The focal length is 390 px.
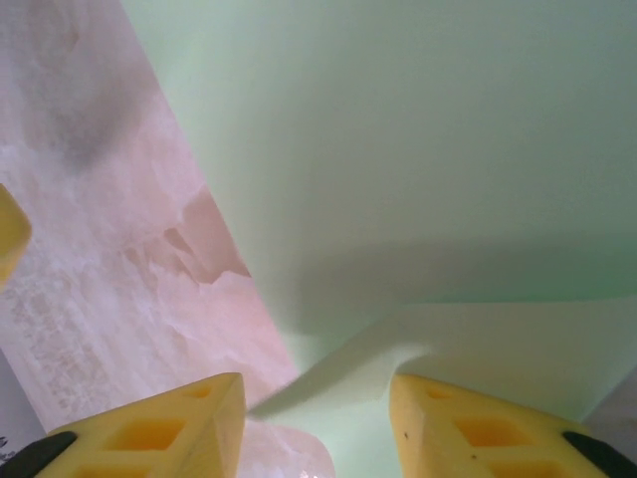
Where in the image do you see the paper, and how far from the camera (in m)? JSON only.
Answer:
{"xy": [418, 149], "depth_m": 0.067}

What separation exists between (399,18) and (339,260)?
0.047 metres

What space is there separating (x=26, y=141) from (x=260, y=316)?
14.4cm

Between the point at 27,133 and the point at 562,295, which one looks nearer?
the point at 562,295

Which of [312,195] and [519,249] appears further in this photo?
[312,195]

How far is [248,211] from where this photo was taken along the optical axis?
0.324 feet

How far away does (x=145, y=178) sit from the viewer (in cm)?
12.3

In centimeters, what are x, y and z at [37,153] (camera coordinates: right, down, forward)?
(-12.3, -3.9, 16.9)

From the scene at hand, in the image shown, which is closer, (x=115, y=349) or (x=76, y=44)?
(x=76, y=44)

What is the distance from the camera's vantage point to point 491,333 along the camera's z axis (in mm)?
70

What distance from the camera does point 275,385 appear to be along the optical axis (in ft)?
0.394

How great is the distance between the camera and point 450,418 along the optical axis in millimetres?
68

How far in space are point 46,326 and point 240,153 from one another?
263 mm

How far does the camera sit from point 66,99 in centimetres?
13.6

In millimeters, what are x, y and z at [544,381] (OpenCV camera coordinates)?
(39, 24, 67)

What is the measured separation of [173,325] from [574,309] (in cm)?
13.1

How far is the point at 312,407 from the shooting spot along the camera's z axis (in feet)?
0.363

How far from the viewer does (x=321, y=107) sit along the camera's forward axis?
0.247 ft
